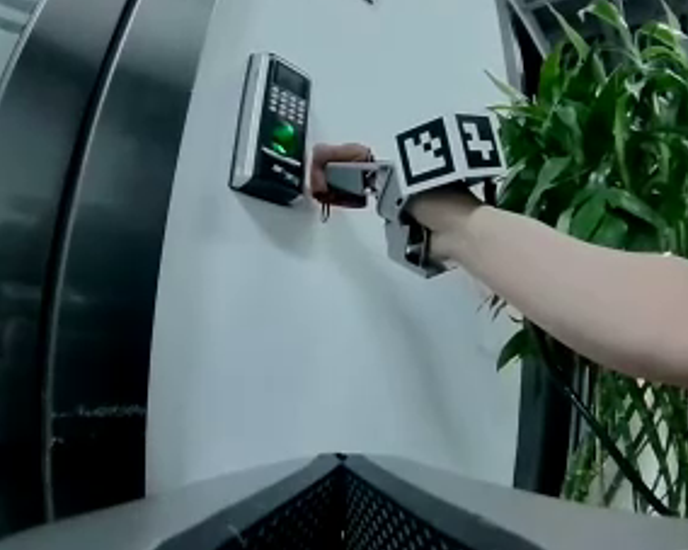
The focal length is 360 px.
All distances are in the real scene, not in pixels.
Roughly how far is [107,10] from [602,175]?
28.55 inches

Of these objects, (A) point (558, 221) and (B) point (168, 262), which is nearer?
(B) point (168, 262)

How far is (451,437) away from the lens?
2.305ft

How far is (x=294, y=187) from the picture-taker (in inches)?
16.52

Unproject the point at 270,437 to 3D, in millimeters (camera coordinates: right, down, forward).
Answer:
(-87, 191, 402)

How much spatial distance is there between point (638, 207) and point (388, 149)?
40.9cm

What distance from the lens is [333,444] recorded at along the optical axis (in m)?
0.468

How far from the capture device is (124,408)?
26.8 cm

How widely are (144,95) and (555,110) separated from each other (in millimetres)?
623

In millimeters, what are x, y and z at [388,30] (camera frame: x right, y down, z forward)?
(93, -509, 677)

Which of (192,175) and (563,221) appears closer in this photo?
(192,175)

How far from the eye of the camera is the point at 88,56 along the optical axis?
11.92 inches

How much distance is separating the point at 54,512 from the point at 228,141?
40.4 cm

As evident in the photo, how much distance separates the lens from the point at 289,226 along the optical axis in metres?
0.455

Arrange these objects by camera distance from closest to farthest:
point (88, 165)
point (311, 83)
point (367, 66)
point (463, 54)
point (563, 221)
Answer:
1. point (88, 165)
2. point (311, 83)
3. point (563, 221)
4. point (367, 66)
5. point (463, 54)

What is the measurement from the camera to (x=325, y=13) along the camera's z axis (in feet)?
1.778

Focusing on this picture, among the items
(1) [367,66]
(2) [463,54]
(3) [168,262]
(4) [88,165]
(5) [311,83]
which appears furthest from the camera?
(2) [463,54]

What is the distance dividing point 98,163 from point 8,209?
95mm

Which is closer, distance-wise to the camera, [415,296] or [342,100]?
[342,100]

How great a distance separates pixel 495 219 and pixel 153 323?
1.096 feet

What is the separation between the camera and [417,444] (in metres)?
0.612

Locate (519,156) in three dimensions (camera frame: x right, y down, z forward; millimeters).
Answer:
(353, -241, 679)

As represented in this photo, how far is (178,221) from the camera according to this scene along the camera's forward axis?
35.4cm
